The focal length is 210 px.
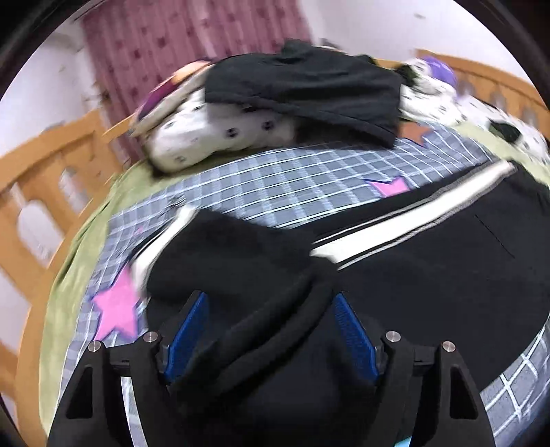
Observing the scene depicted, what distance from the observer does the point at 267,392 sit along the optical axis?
0.411 ft

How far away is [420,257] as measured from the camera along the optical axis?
0.187 m

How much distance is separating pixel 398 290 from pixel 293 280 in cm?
10.4

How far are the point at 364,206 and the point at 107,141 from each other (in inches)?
41.78

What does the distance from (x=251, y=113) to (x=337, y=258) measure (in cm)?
41.9

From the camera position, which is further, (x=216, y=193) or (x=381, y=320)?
(x=216, y=193)

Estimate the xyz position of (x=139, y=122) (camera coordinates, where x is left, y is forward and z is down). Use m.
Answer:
(0.361, 0.433, -0.318)

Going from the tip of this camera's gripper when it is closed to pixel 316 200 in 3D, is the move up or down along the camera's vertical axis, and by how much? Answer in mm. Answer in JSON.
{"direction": "up", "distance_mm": 92}

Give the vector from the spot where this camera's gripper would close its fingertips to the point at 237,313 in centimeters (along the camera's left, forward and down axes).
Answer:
(3.2, 5.5, 3.4)

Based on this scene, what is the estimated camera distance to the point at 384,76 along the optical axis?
0.364 m

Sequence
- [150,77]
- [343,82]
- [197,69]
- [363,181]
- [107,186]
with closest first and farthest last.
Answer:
[363,181], [343,82], [197,69], [107,186], [150,77]

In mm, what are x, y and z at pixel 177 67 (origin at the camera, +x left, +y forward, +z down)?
(932, 1437, -1701)

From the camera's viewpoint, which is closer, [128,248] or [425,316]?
[425,316]

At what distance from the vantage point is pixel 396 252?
0.660 feet

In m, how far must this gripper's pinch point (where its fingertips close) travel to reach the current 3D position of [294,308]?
0.052

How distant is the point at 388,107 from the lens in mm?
368

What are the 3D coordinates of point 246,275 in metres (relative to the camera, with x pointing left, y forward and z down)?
(0.025, 0.208, 0.036)

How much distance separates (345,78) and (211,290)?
50.8cm

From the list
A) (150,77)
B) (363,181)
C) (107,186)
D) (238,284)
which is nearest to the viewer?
(238,284)

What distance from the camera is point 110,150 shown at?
0.715 m

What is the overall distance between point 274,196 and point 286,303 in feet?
0.711

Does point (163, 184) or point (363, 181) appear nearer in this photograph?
point (363, 181)

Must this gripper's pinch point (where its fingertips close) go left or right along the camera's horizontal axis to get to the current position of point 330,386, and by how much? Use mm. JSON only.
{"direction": "right", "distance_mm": 44}

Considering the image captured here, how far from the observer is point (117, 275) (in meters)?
0.298

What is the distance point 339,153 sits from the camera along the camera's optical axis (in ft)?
1.355

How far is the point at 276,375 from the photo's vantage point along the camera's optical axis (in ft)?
0.446

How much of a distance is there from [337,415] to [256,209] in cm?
29.2
